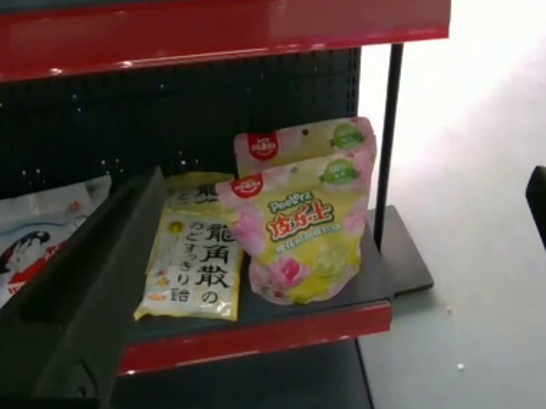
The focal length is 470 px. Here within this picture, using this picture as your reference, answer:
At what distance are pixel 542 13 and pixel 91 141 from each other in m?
2.188

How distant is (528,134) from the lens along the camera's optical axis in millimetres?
1576

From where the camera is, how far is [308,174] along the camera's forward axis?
51.4 cm

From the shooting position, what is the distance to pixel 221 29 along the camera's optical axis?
307 millimetres

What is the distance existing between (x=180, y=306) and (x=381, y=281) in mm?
268

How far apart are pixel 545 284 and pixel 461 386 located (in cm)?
38.2

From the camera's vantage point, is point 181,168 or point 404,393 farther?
point 404,393

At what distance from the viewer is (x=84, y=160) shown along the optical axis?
777 millimetres

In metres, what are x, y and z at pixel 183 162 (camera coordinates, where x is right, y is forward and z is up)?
(-0.146, 0.801, 0.069)

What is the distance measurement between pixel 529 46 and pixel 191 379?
1879 mm

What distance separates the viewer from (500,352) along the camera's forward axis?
1.076 metres

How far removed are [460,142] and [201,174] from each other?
108.9 centimetres

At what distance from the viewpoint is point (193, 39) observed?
30.9 centimetres

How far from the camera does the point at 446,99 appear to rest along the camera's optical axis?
1.714 m

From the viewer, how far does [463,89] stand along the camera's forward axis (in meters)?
1.749

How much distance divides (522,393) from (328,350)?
44.9 centimetres

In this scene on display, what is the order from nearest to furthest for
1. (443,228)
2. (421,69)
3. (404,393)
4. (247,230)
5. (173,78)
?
(247,230), (173,78), (404,393), (443,228), (421,69)

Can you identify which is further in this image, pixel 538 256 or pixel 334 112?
pixel 538 256

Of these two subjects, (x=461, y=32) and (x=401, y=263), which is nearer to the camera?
(x=401, y=263)

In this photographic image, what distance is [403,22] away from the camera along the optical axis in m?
0.313

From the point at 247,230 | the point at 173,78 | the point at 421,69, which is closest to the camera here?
the point at 247,230

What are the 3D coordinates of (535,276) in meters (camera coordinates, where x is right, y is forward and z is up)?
(0.695, 1.204, -0.191)

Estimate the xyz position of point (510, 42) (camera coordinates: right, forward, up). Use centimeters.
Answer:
(102.1, 194.7, 69.5)
